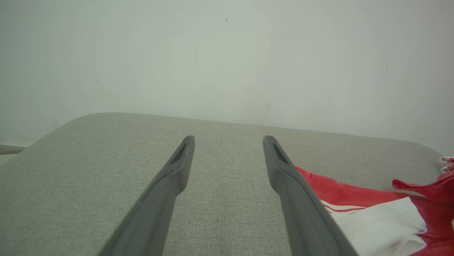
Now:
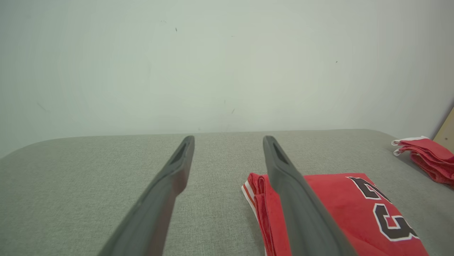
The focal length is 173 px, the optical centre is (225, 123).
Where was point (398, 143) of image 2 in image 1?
[447, 160]
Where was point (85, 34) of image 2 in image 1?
[143, 19]
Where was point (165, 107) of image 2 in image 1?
[205, 95]
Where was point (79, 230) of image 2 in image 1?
[139, 192]
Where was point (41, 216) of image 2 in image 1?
[105, 176]
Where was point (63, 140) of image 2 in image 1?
[117, 114]
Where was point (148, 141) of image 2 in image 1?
[191, 124]
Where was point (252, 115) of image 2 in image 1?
[287, 112]
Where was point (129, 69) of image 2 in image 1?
[178, 55]
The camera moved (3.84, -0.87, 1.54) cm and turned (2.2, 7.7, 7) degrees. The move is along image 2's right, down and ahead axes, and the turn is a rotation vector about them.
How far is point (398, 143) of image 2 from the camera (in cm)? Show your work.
Same point in image 1: (447, 160)
Lens distortion: too large to triangulate
Depth ≈ 40.3 cm
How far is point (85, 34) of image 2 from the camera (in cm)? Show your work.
Same point in image 1: (143, 19)
Lens distortion: too large to triangulate
Depth ≈ 44.1 cm
